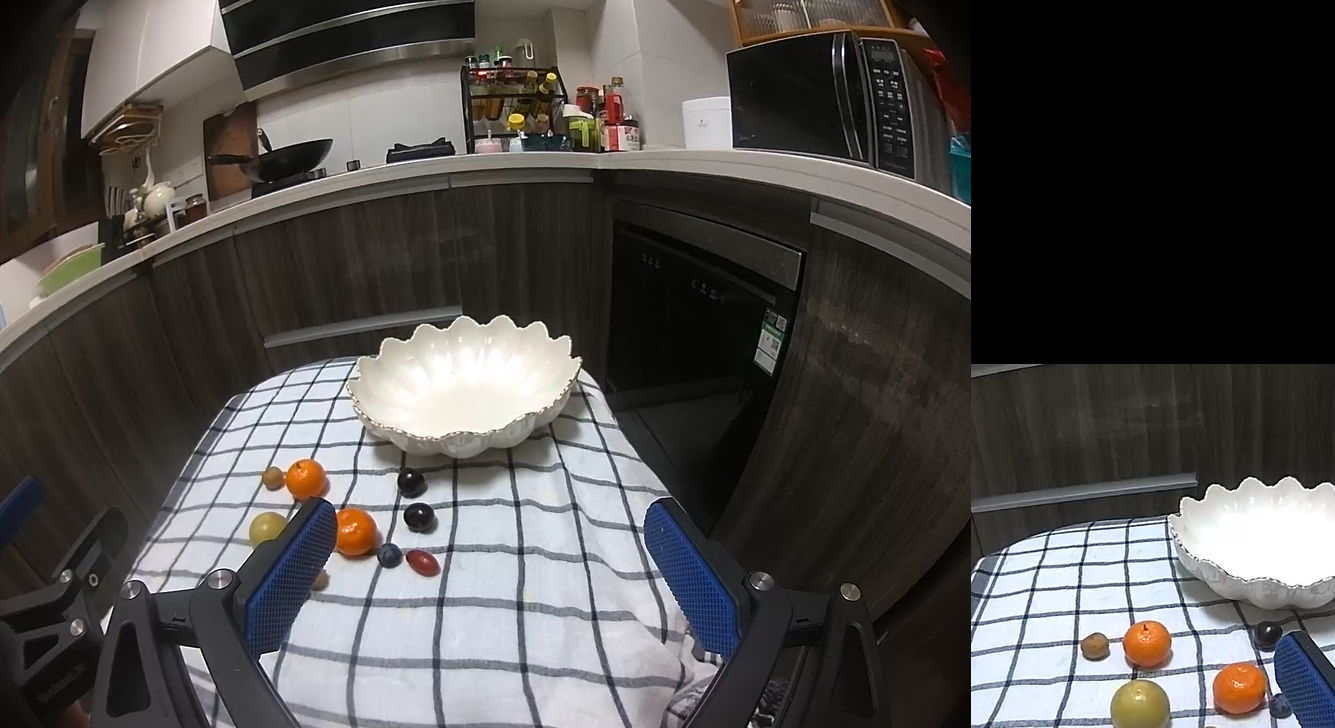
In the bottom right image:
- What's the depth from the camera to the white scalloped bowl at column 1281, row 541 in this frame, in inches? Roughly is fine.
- 22 inches
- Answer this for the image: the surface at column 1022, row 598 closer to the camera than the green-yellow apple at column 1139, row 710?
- no
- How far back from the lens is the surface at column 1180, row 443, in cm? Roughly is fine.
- 96 centimeters
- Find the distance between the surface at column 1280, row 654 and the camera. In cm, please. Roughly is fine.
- 11 centimeters
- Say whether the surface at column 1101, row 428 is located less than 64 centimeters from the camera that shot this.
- no
